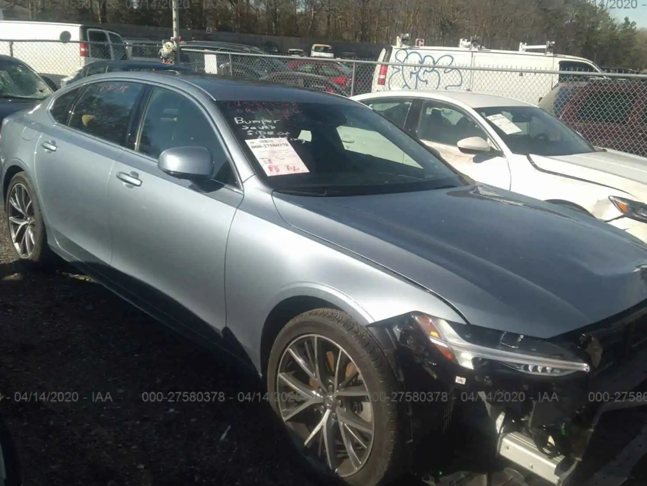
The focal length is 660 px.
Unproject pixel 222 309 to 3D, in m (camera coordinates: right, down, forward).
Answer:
(-0.50, 0.33, 3.27)

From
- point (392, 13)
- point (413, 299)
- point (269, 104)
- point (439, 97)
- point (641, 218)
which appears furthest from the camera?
point (392, 13)

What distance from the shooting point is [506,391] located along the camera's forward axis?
7.57 ft

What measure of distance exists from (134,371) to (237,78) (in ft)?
6.66

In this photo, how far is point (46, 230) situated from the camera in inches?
190

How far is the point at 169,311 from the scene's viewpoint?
12.0 ft

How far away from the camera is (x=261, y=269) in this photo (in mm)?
3030

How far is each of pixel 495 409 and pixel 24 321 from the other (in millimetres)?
3266

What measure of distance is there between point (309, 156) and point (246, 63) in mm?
16701

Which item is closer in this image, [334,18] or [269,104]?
[269,104]

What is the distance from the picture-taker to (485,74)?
14.3m

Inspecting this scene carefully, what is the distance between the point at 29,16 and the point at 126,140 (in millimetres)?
45544

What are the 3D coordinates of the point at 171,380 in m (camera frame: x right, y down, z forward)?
(-0.85, 0.77, 3.75)

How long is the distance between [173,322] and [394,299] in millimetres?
1592

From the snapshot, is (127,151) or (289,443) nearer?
(289,443)

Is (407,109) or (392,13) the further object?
(392,13)

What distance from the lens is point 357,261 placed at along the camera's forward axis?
270 centimetres

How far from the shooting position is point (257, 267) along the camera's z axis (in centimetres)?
305

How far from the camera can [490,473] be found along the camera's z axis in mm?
2438

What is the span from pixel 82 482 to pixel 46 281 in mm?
2517

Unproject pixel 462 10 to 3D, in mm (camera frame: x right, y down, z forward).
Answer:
(9802, -16341, 45632)

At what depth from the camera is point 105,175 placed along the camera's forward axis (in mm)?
4100

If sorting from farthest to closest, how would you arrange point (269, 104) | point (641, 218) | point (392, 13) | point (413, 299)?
point (392, 13) → point (641, 218) → point (269, 104) → point (413, 299)
